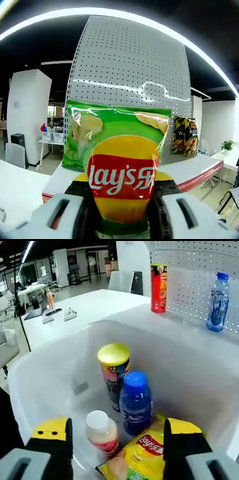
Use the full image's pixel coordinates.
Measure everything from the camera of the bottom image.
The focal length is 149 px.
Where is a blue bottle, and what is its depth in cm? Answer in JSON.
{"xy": [135, 401], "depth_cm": 25.7}
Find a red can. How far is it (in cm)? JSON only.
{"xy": [159, 287], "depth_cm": 54.7}
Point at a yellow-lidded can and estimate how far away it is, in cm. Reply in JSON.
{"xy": [115, 363], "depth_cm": 29.5}
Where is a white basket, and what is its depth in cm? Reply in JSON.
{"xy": [42, 383], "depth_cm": 33.8}
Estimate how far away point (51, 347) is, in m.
0.339
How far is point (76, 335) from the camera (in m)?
0.380
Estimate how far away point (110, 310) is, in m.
1.166
